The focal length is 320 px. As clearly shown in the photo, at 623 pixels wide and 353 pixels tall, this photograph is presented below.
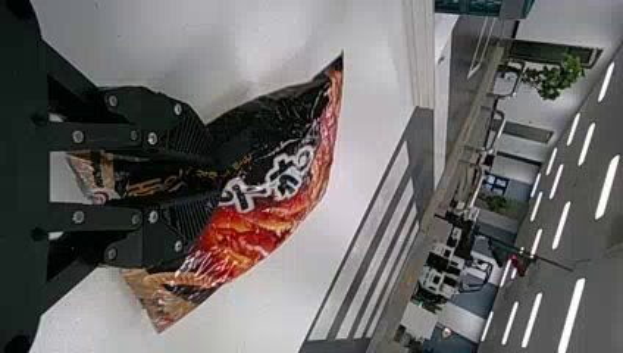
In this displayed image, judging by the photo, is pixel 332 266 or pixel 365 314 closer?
pixel 332 266

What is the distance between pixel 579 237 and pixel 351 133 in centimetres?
754.5

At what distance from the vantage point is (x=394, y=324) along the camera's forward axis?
22.454 feet

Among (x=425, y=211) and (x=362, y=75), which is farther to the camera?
(x=425, y=211)

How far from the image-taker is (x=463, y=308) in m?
13.370

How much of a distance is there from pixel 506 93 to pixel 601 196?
311.6cm

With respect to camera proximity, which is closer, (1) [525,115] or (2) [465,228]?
(2) [465,228]

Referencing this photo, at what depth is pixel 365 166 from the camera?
0.571 metres

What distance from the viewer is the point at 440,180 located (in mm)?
6610

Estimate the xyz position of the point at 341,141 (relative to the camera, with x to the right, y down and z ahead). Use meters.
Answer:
(0.036, -0.048, 0.462)

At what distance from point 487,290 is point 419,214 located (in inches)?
399.01

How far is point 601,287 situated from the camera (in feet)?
14.652

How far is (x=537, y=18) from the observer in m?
8.358

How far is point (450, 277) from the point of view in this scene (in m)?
8.974

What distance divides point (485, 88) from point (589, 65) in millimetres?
4372

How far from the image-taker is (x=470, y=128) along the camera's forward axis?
6.859m

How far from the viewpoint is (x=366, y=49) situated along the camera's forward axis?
439mm

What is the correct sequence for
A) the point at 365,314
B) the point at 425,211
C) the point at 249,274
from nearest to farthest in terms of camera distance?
1. the point at 249,274
2. the point at 365,314
3. the point at 425,211

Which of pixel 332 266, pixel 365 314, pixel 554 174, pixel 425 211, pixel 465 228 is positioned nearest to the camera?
pixel 332 266

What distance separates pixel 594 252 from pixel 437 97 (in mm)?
3913

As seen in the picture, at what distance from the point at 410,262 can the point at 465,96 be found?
346.1cm

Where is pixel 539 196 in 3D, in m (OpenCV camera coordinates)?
(8.281, 0.788, 11.734)

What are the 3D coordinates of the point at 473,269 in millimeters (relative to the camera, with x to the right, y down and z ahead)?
(6387, 3850, 12888)
